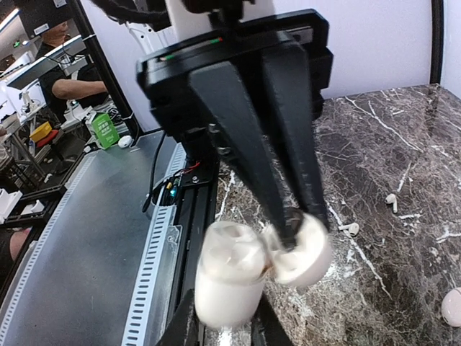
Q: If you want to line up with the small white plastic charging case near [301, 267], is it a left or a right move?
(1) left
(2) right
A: 2
